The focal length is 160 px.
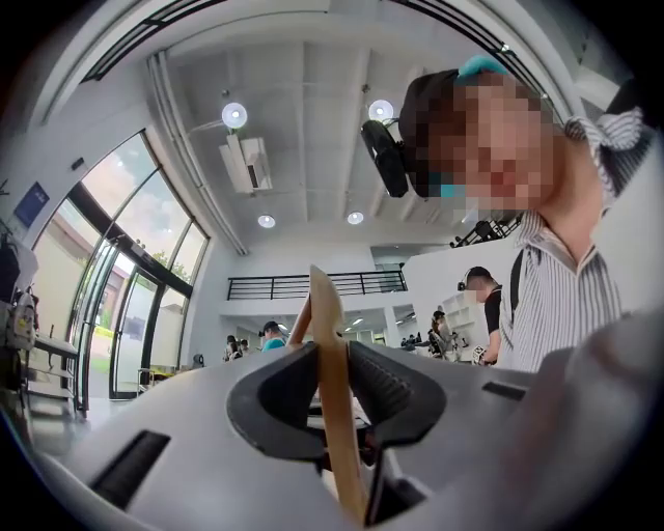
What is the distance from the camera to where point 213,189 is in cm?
353.0

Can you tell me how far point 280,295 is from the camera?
4802mm

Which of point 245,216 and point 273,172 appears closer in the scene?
point 273,172

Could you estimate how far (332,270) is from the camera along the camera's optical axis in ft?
17.84

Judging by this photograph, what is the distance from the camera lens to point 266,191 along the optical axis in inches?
183.65

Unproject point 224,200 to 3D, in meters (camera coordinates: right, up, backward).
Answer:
(-3.388, 2.097, -4.216)

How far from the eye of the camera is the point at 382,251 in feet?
22.22

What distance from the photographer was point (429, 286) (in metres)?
3.91

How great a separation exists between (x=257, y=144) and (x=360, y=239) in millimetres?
4750

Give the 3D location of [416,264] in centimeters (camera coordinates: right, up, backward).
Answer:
(261.9, 4.1, -445.3)

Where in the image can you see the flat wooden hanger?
[334,425]

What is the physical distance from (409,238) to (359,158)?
4.00m

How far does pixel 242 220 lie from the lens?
541.7 cm

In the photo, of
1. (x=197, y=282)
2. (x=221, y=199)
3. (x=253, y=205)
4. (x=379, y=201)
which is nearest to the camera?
(x=197, y=282)

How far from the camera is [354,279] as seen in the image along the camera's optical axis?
5.32 metres

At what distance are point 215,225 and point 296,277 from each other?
3.08 m

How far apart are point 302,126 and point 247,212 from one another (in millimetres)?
3449

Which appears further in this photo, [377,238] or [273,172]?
[377,238]
